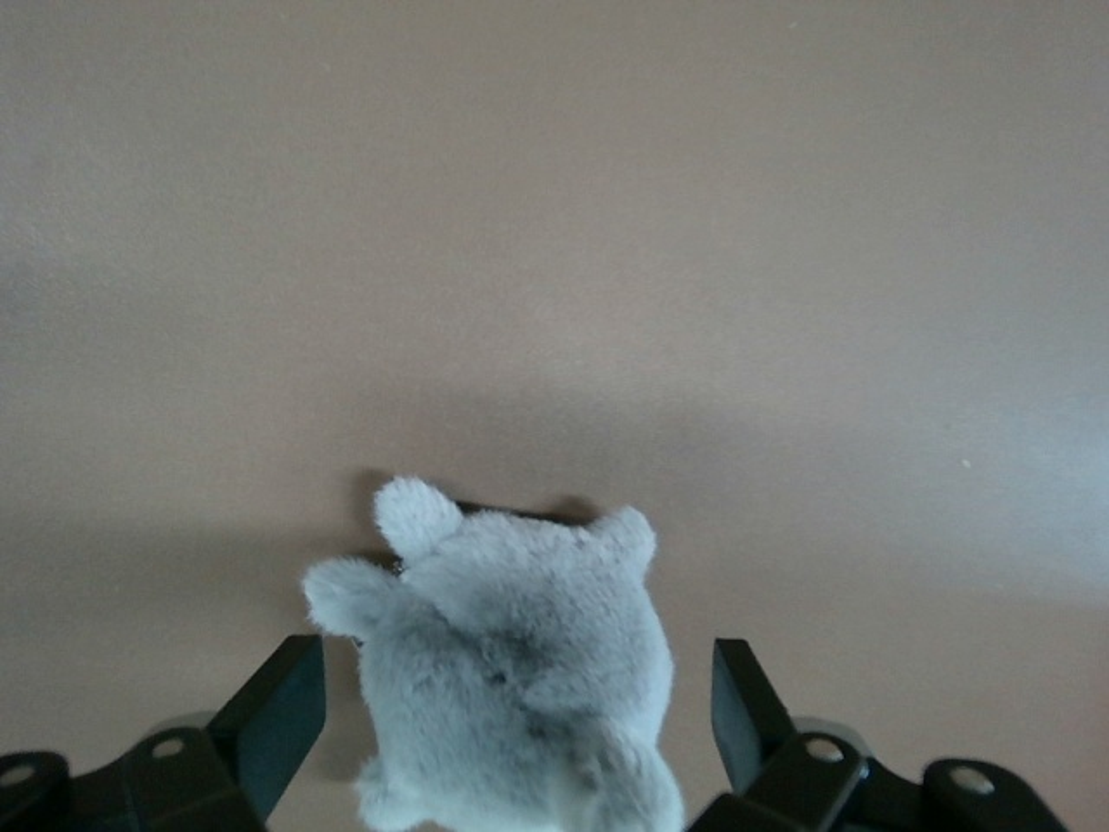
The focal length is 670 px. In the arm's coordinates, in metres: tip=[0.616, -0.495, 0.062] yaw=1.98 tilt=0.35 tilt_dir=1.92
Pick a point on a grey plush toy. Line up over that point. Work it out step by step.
Grey plush toy: at (512, 659)
Where the gripper would land: (510, 665)
Offset right in the image ≈ 0.000 m
Offset up in the image ≈ 0.001 m
Image right, in the arm's axes = (cos(yaw), sin(yaw)) = (cos(1.98), sin(1.98)) = (-0.398, 0.917)
Image up, in the arm's axes = (-sin(yaw), cos(yaw)) = (-0.917, -0.398)
Move = offset right · image right + offset up · image up = 0.000 · (-0.398, 0.917) + 0.001 · (-0.917, -0.398) = (-0.001, 0.000) m
Goal = tip + move = (0.616, -0.495) + (-0.001, 0.000) = (0.615, -0.495) m
Length of the move = √((-0.001)² + 0.000²) = 0.001 m
Lined up to begin with (within 0.02 m)? 0.001 < 0.02, so yes
